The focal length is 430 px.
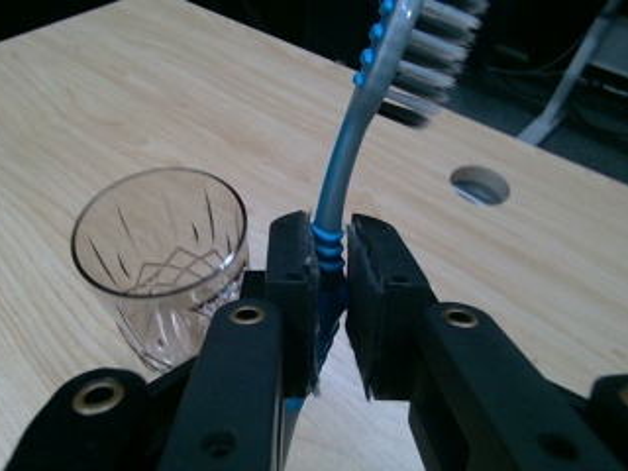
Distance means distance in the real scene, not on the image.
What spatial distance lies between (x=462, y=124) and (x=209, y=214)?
29.9 cm

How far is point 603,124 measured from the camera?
5.449 feet

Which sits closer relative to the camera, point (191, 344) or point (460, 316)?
point (460, 316)

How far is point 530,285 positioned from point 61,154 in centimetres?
39.7

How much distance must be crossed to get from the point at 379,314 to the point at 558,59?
6.653 feet

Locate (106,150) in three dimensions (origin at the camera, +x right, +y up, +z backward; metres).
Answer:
(-0.187, 0.077, -0.376)

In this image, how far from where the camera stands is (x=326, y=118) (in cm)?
42.3

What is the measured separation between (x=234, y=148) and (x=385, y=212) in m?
0.150

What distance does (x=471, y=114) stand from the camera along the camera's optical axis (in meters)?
1.661

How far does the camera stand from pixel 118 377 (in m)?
0.059

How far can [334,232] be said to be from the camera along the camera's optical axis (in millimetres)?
95

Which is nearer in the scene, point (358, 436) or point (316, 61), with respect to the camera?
point (358, 436)

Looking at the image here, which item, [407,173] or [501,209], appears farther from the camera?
[407,173]

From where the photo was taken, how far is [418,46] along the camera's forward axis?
0.086m

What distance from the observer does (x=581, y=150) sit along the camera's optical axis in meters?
1.549

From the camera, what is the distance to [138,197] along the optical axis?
21.3 centimetres

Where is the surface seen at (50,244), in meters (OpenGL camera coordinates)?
(-0.194, -0.006, -0.303)

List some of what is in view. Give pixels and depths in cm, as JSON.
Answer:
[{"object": "handle", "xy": [328, 252], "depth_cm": 9.6}]
